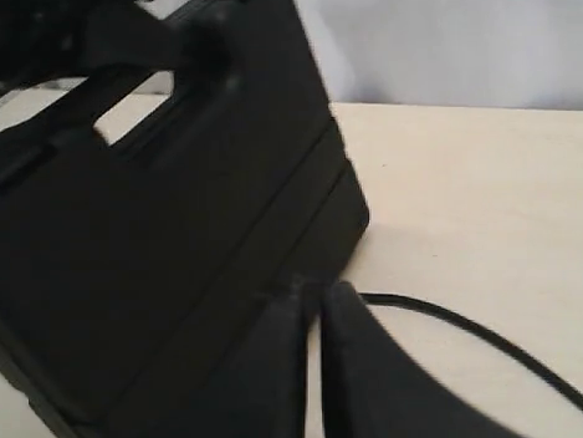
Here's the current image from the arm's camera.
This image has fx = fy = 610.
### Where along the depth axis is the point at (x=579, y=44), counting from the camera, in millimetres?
552 millimetres.

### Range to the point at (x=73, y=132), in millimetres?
260 millimetres.

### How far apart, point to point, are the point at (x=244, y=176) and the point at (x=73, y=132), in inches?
4.3 inches.

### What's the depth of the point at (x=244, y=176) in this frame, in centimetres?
34.7 centimetres.

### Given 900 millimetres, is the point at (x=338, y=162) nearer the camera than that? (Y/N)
Y.

